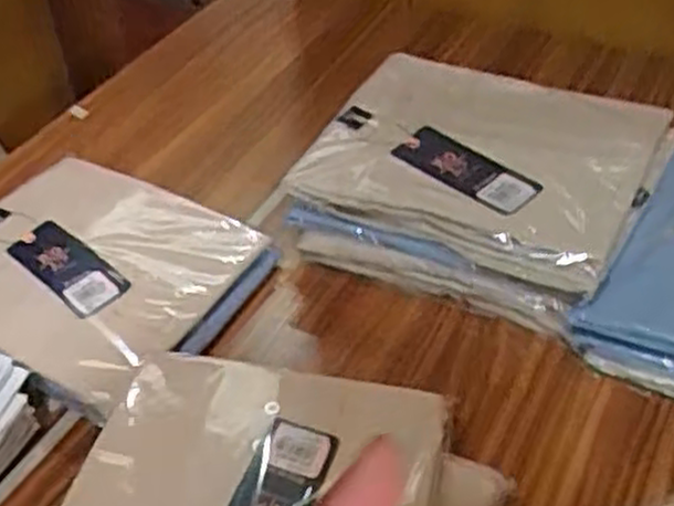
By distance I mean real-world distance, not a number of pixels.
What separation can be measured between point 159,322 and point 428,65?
332 mm

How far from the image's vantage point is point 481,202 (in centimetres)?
64.3

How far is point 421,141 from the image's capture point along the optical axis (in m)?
0.687

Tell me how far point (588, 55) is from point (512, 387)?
1.514ft

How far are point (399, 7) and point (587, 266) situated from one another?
568 millimetres

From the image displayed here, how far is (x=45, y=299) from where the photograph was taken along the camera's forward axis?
0.663 metres

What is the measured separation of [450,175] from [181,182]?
0.981 ft

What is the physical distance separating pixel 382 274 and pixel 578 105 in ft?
0.713

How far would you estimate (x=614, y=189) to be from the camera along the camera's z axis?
2.187 ft

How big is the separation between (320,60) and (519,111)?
0.935 ft

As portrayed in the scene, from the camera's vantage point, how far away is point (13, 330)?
0.639 meters

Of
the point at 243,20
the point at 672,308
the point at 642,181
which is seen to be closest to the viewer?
the point at 672,308

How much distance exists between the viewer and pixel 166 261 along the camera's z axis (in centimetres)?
68.8

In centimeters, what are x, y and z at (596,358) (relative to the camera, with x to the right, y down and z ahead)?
(19.0, 7.7, 64.2)

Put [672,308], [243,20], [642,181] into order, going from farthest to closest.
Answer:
[243,20], [642,181], [672,308]

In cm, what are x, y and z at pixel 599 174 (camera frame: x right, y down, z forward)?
(20.5, -6.2, 68.1)

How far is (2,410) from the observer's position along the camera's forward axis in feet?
1.956

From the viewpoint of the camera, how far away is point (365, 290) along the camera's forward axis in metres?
0.713

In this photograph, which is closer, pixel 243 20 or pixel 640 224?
pixel 640 224

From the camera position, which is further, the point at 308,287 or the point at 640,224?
the point at 308,287

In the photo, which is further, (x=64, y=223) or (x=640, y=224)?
(x=64, y=223)

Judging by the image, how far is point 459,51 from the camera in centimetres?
102.3

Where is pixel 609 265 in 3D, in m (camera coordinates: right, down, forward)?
(0.189, 0.009, 0.607)
